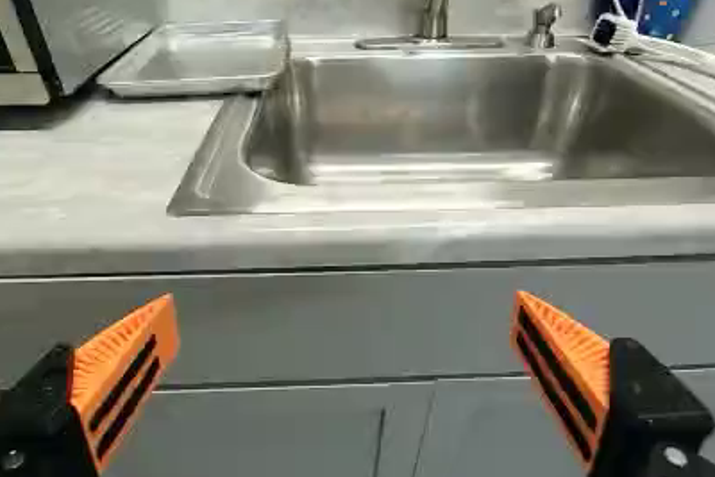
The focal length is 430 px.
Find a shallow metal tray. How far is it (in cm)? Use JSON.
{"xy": [218, 58], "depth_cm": 68.6}
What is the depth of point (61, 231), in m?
0.33
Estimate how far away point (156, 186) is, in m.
0.38
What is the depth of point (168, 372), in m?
0.42
